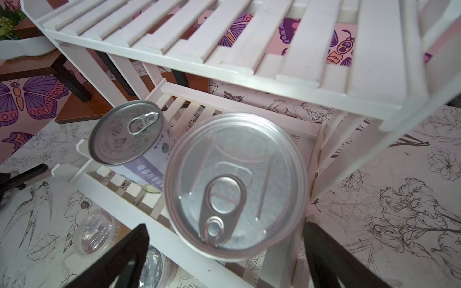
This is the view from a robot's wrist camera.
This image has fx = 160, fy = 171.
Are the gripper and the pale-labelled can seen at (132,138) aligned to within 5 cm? No
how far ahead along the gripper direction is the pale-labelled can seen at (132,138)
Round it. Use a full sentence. Moving straight along its axis, the tool tip reaches the level of the pale-labelled can seen at (132,138) after 8 cm.
